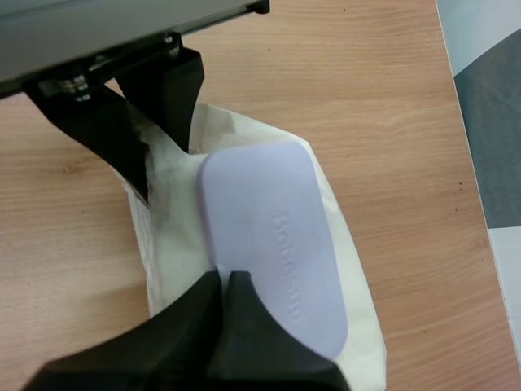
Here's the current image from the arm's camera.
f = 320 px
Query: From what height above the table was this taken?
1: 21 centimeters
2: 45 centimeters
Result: 1
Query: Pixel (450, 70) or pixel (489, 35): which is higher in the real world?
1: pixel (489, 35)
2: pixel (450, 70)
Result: 1
